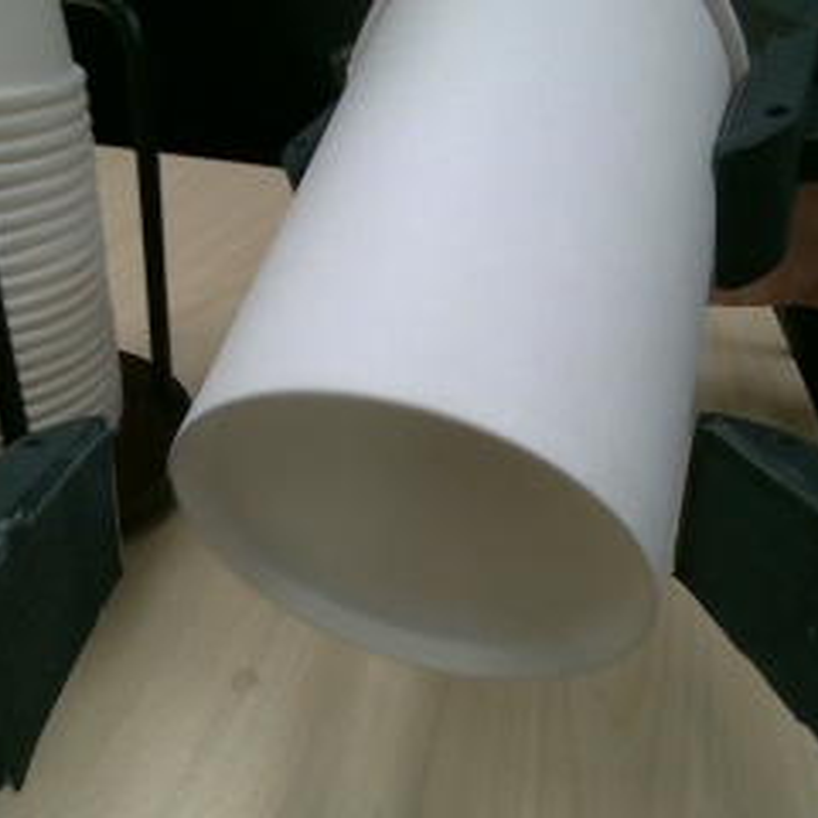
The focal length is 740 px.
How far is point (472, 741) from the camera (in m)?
0.154
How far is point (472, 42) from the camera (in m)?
0.087
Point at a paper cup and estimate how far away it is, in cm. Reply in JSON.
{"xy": [431, 451], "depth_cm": 6.7}
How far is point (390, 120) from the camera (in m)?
0.084
